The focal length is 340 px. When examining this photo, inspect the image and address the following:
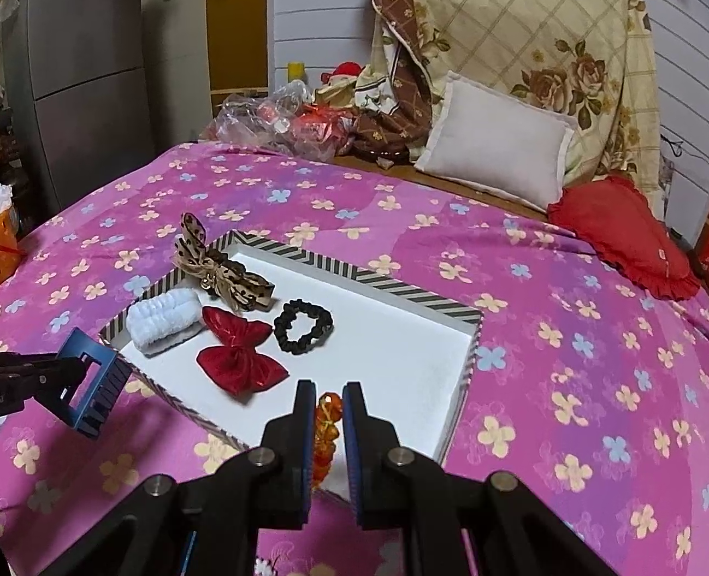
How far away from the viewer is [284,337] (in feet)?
1.03

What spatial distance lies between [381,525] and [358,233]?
1.423 ft

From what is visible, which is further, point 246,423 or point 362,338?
point 362,338

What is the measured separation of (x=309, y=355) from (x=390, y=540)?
18.5 cm

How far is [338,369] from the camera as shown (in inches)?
11.93

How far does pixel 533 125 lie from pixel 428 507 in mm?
1018

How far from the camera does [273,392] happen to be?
27.7 cm

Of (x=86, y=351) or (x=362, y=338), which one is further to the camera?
(x=362, y=338)

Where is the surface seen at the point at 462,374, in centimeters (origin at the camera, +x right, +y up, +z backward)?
(10.1, -7.9, -29.3)

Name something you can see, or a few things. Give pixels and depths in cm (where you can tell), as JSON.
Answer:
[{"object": "black scrunchie", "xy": [303, 326], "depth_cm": 34.2}, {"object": "white fluffy hair tie", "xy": [164, 320]}, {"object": "red velvet bow", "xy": [240, 357], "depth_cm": 27.6}, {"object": "leopard-print ribbon bow", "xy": [224, 273], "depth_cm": 34.8}]

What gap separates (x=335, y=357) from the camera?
1.027ft

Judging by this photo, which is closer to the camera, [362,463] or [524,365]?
[362,463]

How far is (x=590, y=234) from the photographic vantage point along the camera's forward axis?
574mm

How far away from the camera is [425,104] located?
0.87 meters

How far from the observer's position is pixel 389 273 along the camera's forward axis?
431 millimetres

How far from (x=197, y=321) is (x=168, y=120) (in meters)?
1.70

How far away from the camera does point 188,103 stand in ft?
4.47

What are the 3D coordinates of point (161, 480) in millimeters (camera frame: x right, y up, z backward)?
(-42, -42, -55)
